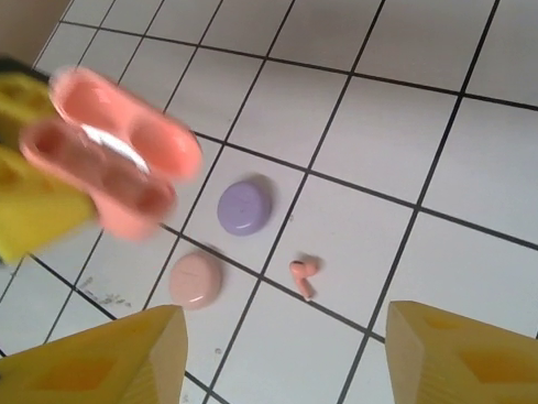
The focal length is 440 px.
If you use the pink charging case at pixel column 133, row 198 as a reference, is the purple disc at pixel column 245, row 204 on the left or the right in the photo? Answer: right
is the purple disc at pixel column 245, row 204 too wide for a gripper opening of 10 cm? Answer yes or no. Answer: no
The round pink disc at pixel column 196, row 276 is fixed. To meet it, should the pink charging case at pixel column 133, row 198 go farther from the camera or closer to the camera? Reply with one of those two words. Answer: farther
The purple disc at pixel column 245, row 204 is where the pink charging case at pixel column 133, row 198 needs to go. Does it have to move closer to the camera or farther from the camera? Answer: farther
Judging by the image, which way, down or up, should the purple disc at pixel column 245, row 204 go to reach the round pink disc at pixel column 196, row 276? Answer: down
